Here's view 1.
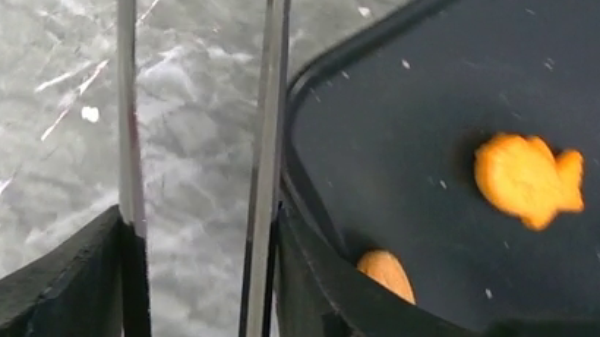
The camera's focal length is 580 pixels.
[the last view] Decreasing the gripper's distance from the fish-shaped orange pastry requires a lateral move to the right.
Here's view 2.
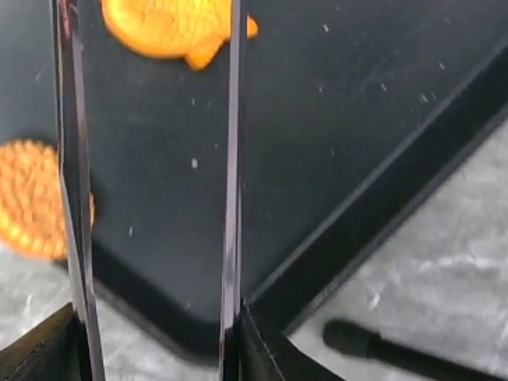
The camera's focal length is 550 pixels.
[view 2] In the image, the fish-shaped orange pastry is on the left.
